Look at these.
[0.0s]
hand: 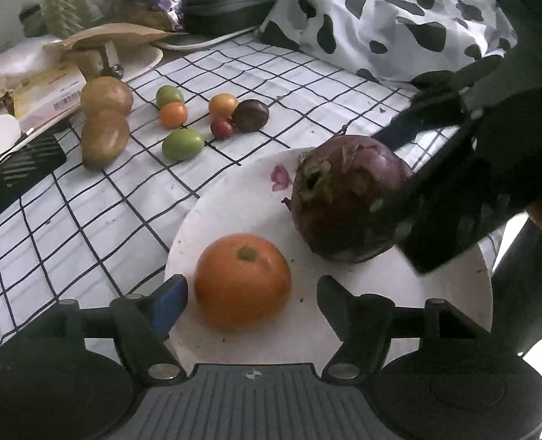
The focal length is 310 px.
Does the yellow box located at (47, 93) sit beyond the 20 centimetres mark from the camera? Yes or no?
Yes
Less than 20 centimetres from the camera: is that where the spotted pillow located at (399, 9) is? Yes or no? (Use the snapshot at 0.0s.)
No
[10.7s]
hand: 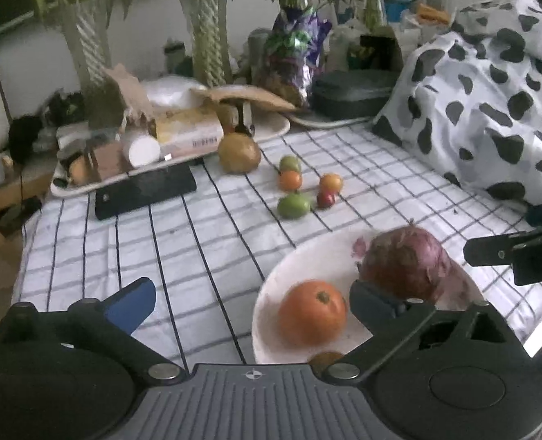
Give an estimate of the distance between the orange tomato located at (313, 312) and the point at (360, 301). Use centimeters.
~8.8 centimetres
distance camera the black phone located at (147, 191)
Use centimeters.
~39.1 centimetres
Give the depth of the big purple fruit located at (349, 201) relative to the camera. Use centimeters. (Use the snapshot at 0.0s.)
~14.6 centimetres
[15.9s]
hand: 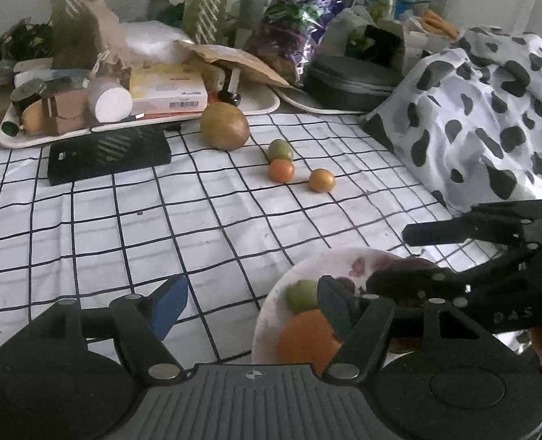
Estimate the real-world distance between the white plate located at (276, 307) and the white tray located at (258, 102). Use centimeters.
~34.8 centimetres
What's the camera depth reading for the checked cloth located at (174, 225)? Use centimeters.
~27.3 centimetres
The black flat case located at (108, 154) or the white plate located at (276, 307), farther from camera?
The black flat case
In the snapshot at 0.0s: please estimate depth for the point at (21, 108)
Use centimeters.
~27.8 centimetres
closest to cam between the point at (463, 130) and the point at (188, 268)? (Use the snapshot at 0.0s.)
The point at (463, 130)
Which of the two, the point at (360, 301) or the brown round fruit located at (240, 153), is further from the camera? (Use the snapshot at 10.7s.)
The brown round fruit located at (240, 153)
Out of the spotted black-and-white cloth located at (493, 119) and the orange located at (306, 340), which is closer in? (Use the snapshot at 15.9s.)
The orange
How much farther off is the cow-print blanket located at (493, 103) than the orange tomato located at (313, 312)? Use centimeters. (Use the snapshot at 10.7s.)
~23.1 centimetres
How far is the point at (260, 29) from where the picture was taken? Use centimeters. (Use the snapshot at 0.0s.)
~40.8 centimetres
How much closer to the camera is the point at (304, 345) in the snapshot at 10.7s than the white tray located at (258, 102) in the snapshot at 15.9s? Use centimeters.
24.6 centimetres
